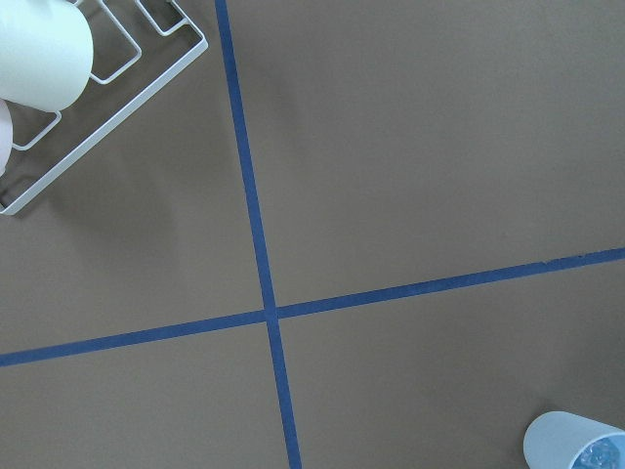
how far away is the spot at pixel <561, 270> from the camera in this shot roughly 382 millimeters
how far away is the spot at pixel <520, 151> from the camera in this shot roughly 389 millimeters
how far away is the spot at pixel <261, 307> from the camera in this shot roughly 381 millimeters
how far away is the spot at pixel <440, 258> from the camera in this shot roughly 383 millimeters
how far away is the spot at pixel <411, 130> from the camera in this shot roughly 391 millimeters
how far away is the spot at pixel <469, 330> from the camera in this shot roughly 379 millimeters
